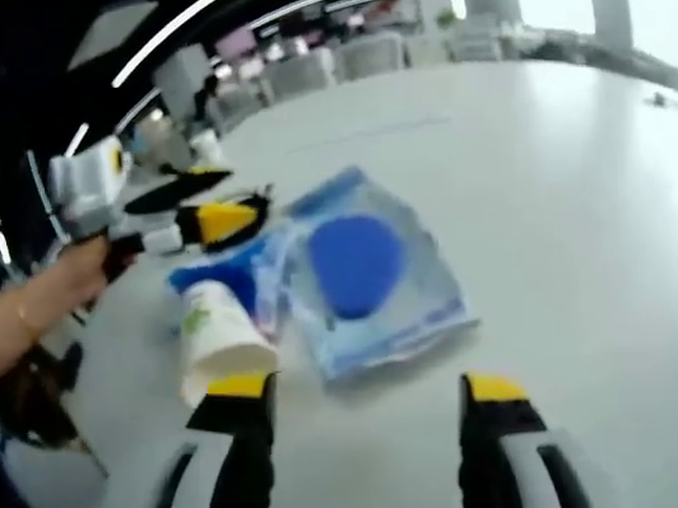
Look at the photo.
Question: Is point (472, 228) nearer than 50 centimeters to the camera or not? (Y/N)
Answer: Y

Question: Tell me the distance between the camera and point (402, 339). [cm] Digits only.
Answer: 15.3

Question: I'd like the distance from the camera to point (458, 61). [cm] Digits only.
Answer: 214.7

Question: From where this photo was taken, how far away is point (335, 461), in cm? Digits only.
Answer: 12.8

Question: Point (483, 274) or point (511, 204), which one's closer?
Answer: point (483, 274)

Question: Tell me the distance from the viewpoint to point (579, 242). [cm] Digits only.
Answer: 16.0

